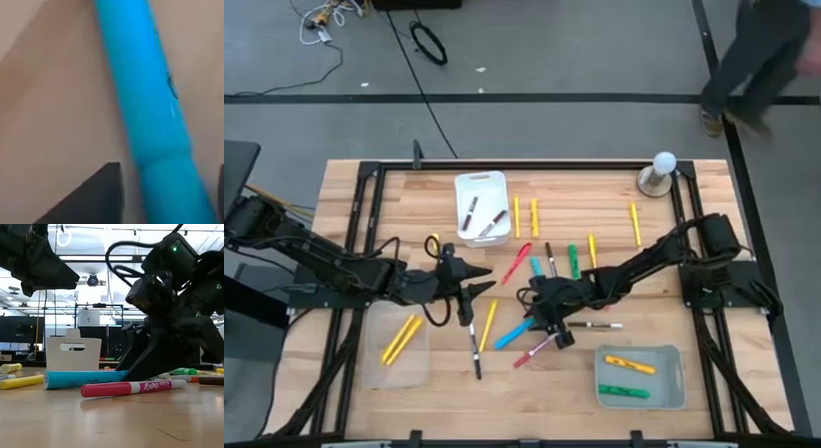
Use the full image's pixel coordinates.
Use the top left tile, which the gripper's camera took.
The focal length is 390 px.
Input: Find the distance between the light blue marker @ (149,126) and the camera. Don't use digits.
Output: Ninety-nine millimetres.
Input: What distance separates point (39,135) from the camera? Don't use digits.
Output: One hundred twelve millimetres.
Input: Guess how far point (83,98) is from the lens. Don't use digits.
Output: One hundred eighteen millimetres.
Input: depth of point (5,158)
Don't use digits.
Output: One hundred eight millimetres.
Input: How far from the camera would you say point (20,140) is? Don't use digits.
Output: One hundred eleven millimetres.
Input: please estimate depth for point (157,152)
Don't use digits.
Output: Ninety-six millimetres.
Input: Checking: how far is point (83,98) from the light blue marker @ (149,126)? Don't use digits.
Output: Twenty-seven millimetres.
